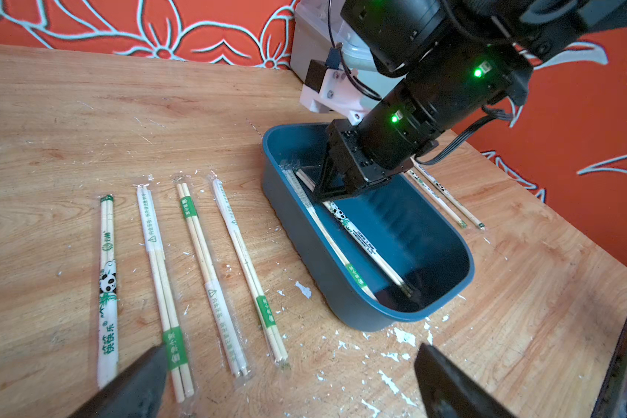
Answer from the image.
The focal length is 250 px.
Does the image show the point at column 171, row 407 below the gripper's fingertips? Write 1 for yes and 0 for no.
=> 1
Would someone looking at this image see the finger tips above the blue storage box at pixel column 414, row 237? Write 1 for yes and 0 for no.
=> 0
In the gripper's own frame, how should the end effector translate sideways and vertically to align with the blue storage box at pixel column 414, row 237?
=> right by 15.5 cm and down by 7.1 cm
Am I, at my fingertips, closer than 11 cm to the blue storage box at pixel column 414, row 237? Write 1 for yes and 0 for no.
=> 0
